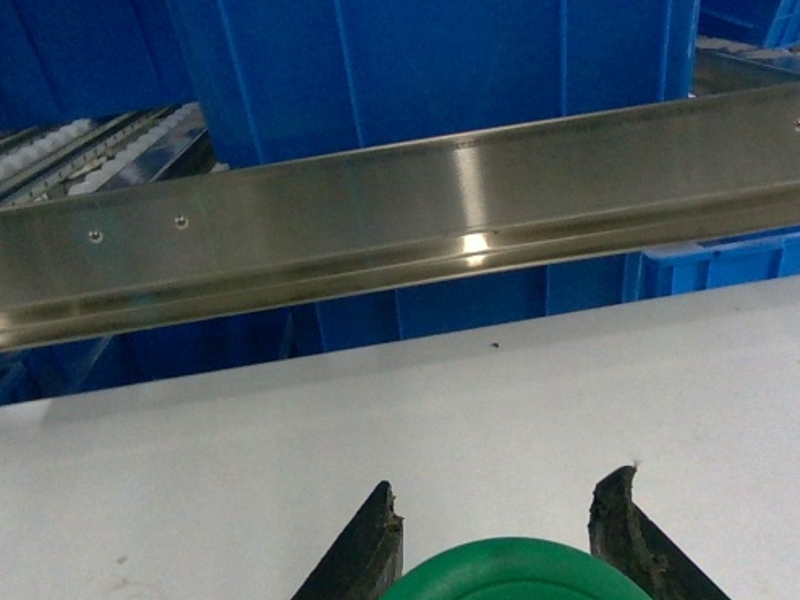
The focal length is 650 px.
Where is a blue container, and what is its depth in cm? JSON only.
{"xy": [336, 52], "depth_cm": 39.0}
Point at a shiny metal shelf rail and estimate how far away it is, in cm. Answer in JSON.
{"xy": [217, 245], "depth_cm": 42.6}
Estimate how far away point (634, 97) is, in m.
0.42
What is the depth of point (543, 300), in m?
0.81
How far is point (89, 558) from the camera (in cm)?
40.7
